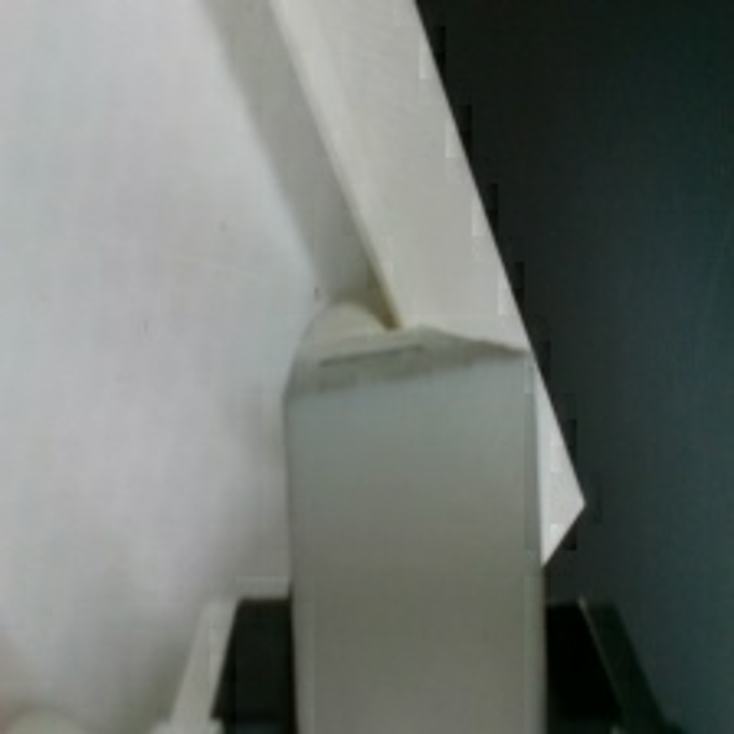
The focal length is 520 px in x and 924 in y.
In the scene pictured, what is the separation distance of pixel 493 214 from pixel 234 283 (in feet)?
0.261

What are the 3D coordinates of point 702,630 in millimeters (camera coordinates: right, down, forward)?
(126, 58, 197)

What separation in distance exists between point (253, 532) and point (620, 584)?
13.0 cm

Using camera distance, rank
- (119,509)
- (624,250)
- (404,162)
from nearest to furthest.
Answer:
(404,162)
(119,509)
(624,250)

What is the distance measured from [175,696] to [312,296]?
0.081m

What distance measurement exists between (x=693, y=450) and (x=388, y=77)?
13.9 cm

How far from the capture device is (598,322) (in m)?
0.173

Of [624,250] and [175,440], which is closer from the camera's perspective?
[175,440]

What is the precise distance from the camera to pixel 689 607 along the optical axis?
7.66 inches

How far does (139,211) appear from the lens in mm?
141

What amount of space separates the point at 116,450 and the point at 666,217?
17.8cm

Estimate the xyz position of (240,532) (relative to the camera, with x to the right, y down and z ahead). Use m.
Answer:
(-0.040, 0.029, 0.157)

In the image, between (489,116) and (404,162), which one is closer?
(404,162)

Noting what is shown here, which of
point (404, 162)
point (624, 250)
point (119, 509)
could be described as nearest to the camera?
point (404, 162)

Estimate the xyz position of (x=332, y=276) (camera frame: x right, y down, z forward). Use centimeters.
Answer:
(-1.2, -1.4, 15.2)

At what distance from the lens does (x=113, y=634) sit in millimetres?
154

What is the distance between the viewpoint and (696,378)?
0.183 meters

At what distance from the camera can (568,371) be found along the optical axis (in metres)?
0.174

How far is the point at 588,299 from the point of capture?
0.563 feet

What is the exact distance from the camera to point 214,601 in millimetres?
158

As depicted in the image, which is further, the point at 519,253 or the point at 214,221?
the point at 519,253

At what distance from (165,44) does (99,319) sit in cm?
4.6

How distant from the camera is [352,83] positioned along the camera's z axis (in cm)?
12.3
